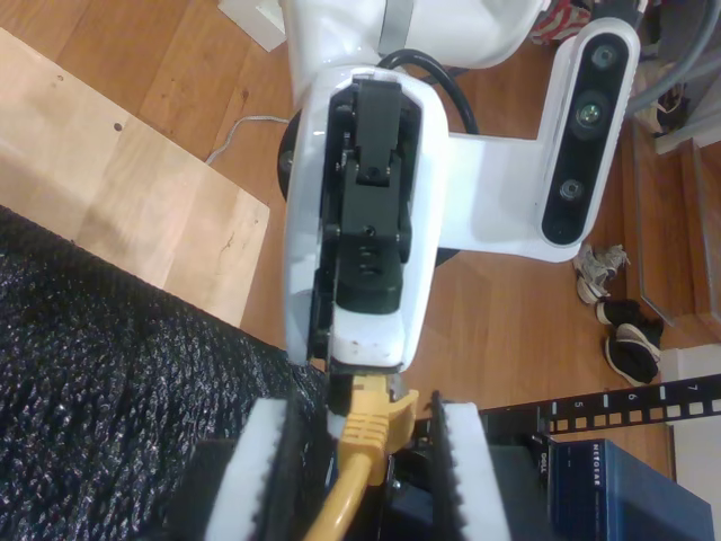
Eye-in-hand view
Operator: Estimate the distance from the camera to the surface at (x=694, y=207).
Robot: Estimated at 342.9 centimetres.
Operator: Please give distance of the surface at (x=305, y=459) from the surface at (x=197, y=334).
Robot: ~14.7 centimetres
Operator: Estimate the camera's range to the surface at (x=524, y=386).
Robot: Roughly 250.1 centimetres.
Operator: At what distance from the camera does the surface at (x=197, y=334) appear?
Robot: Depth: 54.4 centimetres.
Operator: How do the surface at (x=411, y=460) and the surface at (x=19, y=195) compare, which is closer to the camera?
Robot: The closer one is the surface at (x=19, y=195).
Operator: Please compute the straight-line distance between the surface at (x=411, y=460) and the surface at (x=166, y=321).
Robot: I'd say 31.9 centimetres.
